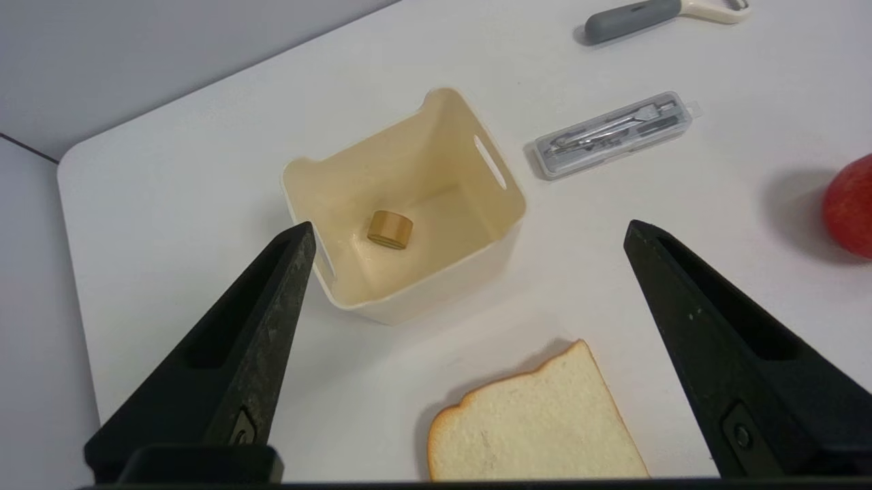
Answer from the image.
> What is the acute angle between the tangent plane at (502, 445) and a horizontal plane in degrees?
2
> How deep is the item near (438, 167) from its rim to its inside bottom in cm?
12
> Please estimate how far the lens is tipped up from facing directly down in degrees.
19
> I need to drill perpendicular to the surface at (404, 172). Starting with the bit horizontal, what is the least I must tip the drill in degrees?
2
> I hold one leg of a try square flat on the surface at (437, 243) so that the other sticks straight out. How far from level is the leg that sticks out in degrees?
88
